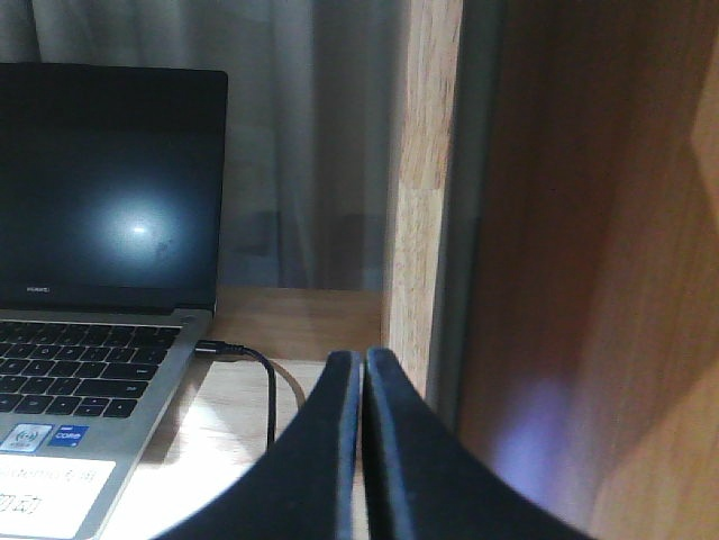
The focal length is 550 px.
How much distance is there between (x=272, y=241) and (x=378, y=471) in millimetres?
582

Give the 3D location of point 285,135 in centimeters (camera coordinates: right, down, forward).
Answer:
(-7.8, -12.8, 60.9)

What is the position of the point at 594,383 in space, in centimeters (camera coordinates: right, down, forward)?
(16.4, 9.0, 38.6)

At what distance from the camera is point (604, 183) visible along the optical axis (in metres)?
0.37

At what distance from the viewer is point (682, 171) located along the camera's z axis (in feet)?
0.96

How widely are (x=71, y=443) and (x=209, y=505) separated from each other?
0.34m

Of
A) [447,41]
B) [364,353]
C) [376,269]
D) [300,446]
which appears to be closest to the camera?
[300,446]

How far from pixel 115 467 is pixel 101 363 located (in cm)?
11.0

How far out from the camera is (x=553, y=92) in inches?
18.90

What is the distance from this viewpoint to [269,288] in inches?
23.05

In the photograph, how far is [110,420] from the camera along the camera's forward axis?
37.3 centimetres

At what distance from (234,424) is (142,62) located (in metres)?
0.40

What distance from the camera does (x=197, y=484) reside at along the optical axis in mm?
342

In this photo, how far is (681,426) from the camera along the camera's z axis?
11.60 inches

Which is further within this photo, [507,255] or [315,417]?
[507,255]

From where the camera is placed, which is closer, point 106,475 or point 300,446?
point 300,446

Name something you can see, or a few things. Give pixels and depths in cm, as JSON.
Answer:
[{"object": "darker brown wood side panel", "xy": [595, 224], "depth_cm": 38.0}]

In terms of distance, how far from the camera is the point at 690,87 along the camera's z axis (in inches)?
11.30
